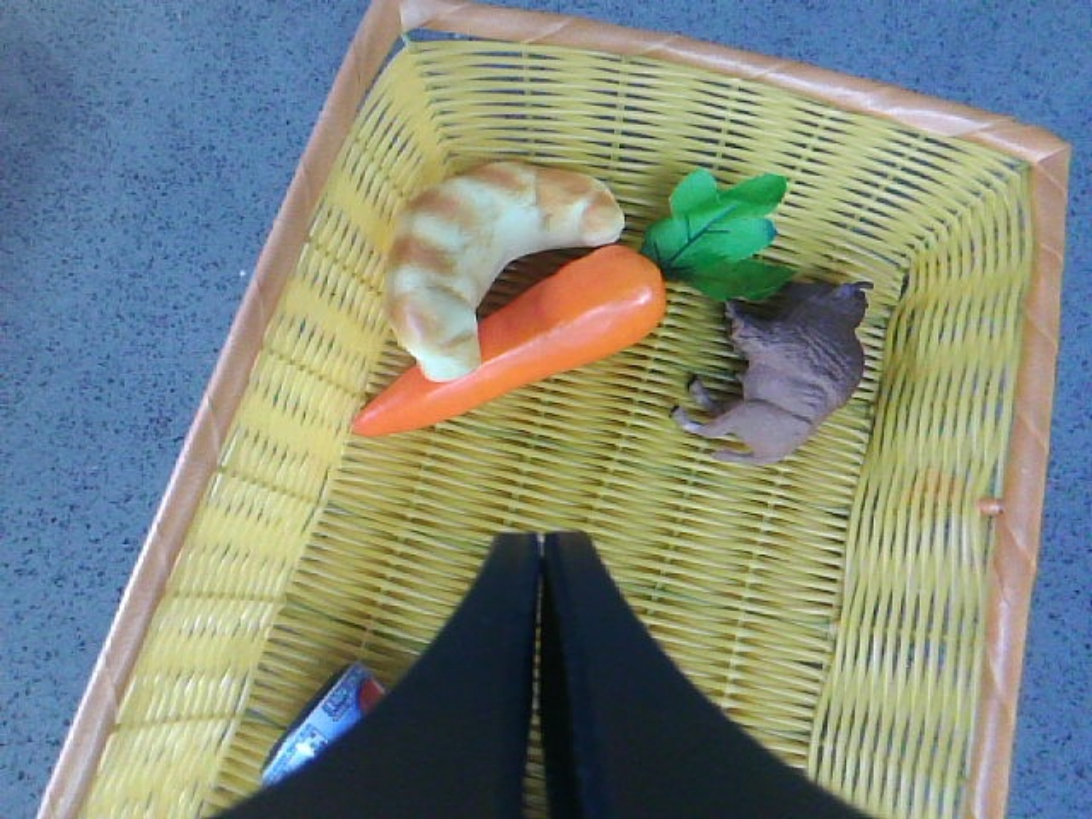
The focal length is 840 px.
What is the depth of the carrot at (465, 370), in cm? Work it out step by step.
Physical size ~ 14.2 cm
Edges: (352, 427), (659, 274)
Apparent size = sqrt((659 - 352)**2 + (427 - 274)**2) = 343 px
Depth = focal length * physical size / apparent size = 840 * 14.2 / 343 = 34.8 cm
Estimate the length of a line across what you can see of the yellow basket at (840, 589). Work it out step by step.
Physical size ~ 29.4 cm
Edges: (202, 402), (1040, 508)
Apparent size = sqrt((1040 - 202)**2 + (508 - 402)**2) = 845 px
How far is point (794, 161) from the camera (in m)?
0.356
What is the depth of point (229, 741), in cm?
32.2
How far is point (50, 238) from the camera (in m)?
0.393
